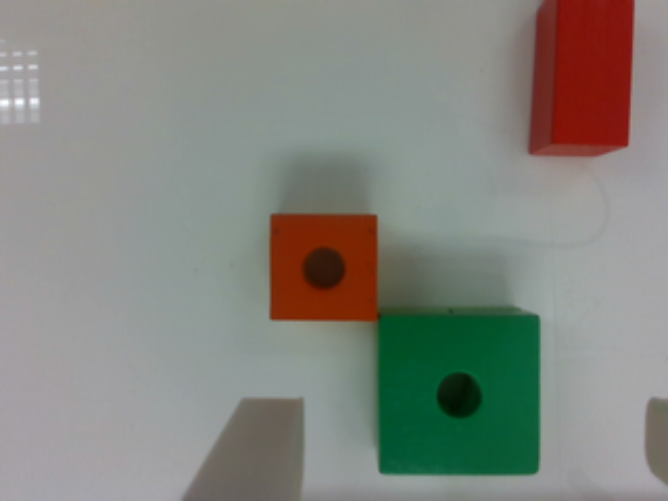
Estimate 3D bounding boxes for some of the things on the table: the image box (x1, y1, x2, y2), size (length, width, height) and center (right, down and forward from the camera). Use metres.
green block: [378, 309, 541, 476]; [0.058, 0.056, 0.033]; [0.045, 0.050, 0.244] m

